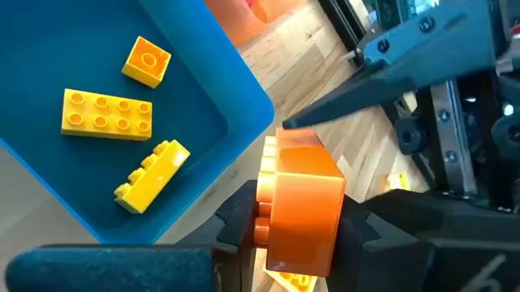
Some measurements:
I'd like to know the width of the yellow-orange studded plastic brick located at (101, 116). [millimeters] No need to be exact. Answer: ~34 mm
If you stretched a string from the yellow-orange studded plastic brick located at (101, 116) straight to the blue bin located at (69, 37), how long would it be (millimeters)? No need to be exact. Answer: ~82 mm
